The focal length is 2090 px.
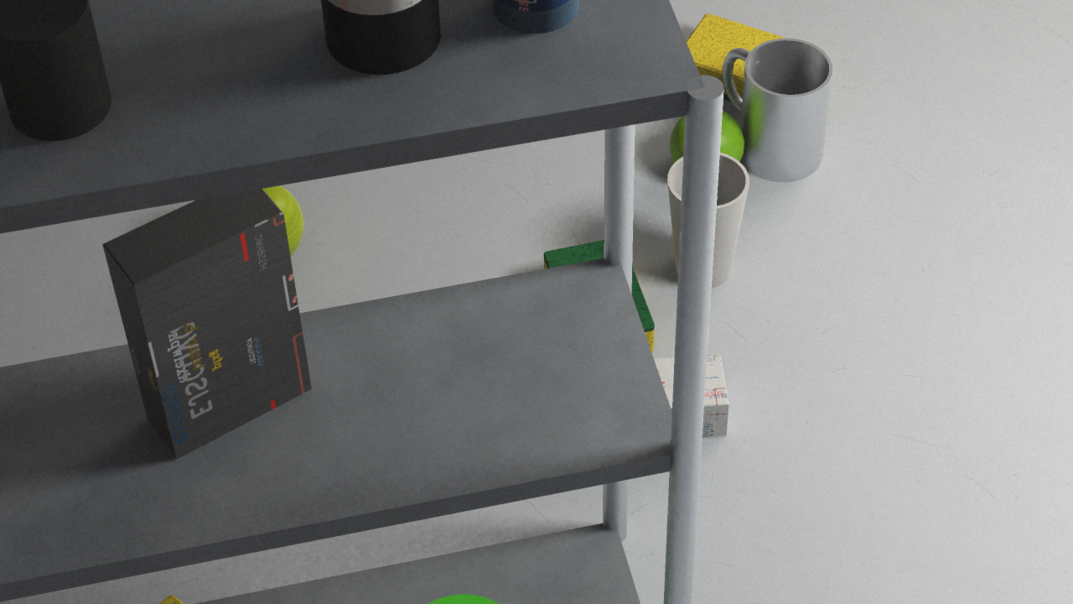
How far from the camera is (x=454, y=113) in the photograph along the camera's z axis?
1050 mm

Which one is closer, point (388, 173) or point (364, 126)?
point (364, 126)

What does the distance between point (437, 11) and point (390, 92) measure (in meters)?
0.049

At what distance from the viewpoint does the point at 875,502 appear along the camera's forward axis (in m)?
1.648

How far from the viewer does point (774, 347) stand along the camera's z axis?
5.762 feet

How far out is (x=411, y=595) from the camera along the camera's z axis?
5.178 ft

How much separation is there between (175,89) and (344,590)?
2.010 feet

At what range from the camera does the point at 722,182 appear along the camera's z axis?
177.3cm

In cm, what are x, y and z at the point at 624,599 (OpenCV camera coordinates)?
(6.6, 22.4, 157.2)

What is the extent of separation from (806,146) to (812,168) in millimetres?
35

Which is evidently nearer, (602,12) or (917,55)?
(602,12)

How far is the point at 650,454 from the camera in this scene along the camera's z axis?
128.3cm

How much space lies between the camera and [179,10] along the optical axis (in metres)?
1.107

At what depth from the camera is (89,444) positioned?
1298 millimetres

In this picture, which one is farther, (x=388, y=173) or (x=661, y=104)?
(x=388, y=173)

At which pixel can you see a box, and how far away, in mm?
(210, 316), 1222 mm

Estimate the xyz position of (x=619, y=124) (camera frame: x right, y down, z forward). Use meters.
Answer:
(0.043, -0.090, 1.064)

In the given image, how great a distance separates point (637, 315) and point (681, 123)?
20.99 inches
